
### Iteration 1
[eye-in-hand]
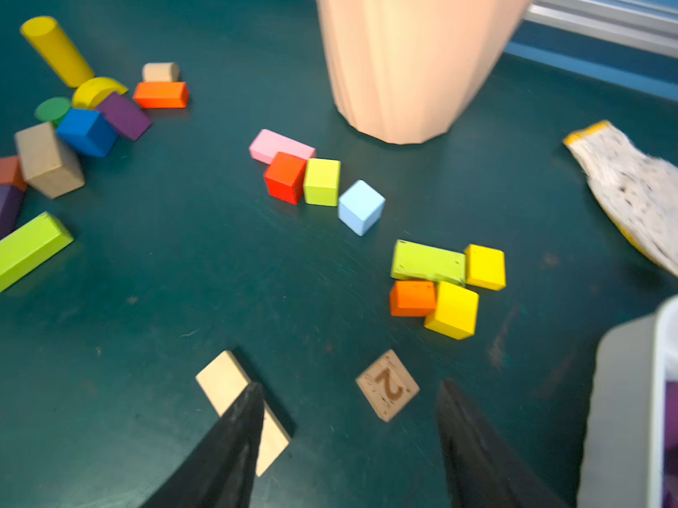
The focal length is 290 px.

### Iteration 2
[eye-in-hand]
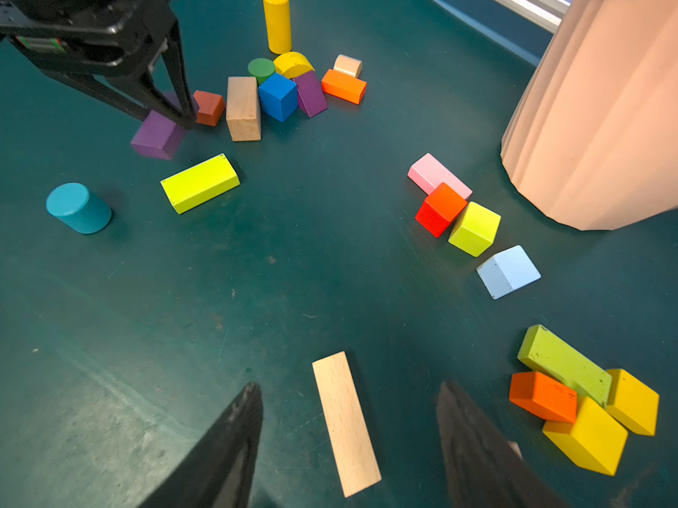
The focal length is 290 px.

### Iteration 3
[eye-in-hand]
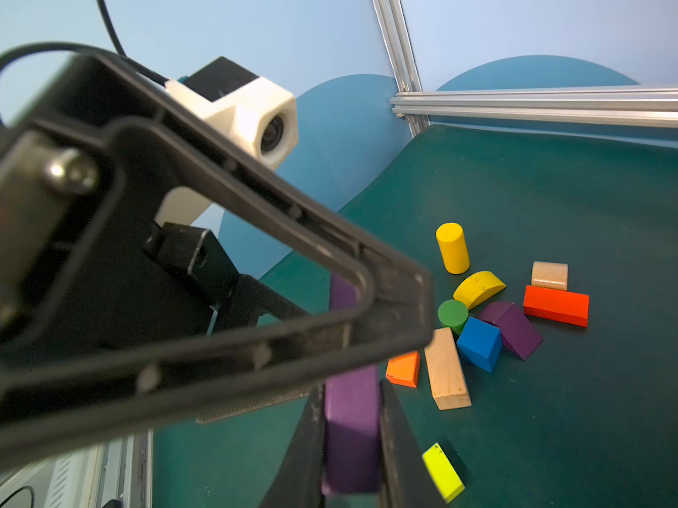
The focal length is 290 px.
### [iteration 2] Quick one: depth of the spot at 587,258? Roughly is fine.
28 cm

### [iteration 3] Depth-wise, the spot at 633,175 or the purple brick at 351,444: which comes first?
The purple brick at 351,444

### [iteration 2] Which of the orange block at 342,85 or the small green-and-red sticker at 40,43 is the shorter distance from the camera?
The small green-and-red sticker

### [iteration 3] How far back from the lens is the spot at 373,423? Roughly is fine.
8 cm

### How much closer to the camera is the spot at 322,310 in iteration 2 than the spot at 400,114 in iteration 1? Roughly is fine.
4 cm

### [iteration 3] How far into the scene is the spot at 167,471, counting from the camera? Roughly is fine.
36 cm

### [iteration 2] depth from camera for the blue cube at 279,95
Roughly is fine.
30 cm

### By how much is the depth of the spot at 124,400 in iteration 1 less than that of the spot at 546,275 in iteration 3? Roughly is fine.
8 cm

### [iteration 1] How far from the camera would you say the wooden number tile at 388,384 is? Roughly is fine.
20 cm

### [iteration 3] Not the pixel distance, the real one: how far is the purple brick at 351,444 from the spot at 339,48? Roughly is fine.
61 cm

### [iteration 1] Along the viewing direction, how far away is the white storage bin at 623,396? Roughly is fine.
19 cm

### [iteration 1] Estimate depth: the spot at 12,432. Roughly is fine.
21 cm

